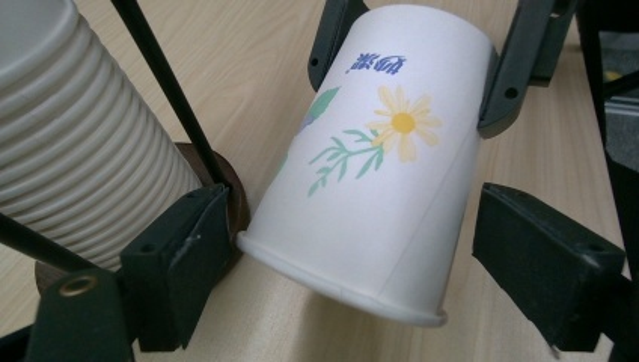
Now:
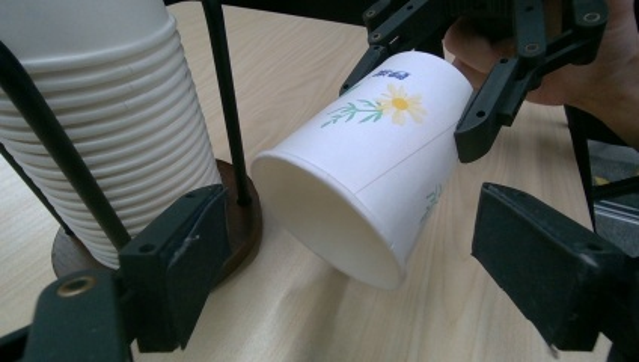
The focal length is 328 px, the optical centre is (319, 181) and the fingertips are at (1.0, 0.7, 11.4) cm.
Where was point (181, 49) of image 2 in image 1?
[95, 39]
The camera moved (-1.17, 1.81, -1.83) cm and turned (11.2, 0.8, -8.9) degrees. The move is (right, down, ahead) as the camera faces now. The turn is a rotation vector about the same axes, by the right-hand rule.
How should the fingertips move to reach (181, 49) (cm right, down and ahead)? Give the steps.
Match in image 1: (95, 39)
Lens distortion: small
Without the rotation = (95, 39) rotated by (-11.2, -0.8, 8.9) degrees = (123, 79)
Shift in x = 123 - 181 = -58 px
Pixels from centre = 123 - 319 = -196 px
Depth = (focal length · move right - pixels from centre · move ahead) / shift = (328 · (-1.17) - (-196) · (-1.83)) / (-58) = (-383.76 - 358.68) / (-58) = -742.44 / (-58) = 12.8 cm
Right of the camera = (x - centre x) · depth / focal length = (181 - 319) · 12.8 / 328 = -5.4 cm
Down from the camera = (y - centre y) · depth / focal length = (49 - 181) · 12.8 / 328 = -5.2 cm
Offset = (right, down, depth) - fingertips = (-5.4, -5.2, 12.8) - (1.0, 0.7, 11.4) = (-6.4, -5.9, 1.4) cm
If I closed now, would that point be between the fingertips? no
